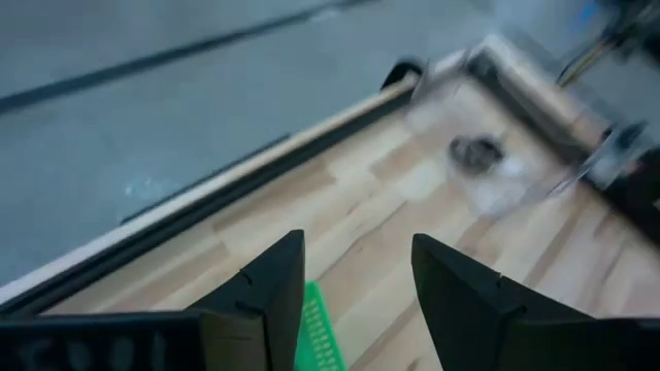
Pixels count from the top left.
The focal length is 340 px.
- What's the camera's distance to the spot at pixel <50, 133>? Tell me briefly.
- Close to 50 inches.
- What distance is the spot at pixel <604, 303> from the camera at? Tell me briefly.
- Somewhere near 19 inches.
- If you measured from the camera, would the spot at pixel <132, 246> or the spot at pixel <7, 260> be closer? Tell me briefly.
- The spot at pixel <132, 246>, by the look of it.
